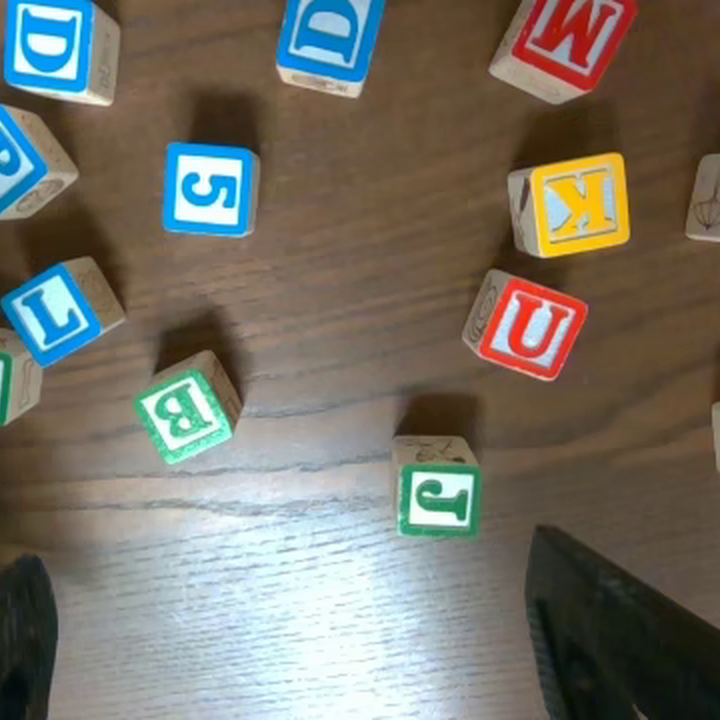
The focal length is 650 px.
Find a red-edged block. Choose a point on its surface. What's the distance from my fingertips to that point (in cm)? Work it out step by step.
Where the fingertips would meet: pixel (268, 594), depth ≈ 9.5 cm
Red-edged block: pixel (527, 319), depth ≈ 22.7 cm
Ahead = object depth − fingertip depth = 22.7 − 9.5 = 13.2 cm
Right of the fingertips ≈ 9.0 cm
Down from the fingertips ≈ -4.8 cm
Straight-line distance = √(ahead² + right² + down²) = √(13.2² + 9.0² + (-4.8)²) = 16.7 cm
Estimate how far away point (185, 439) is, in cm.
24.8
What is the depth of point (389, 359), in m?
0.266
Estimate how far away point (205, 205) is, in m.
0.228
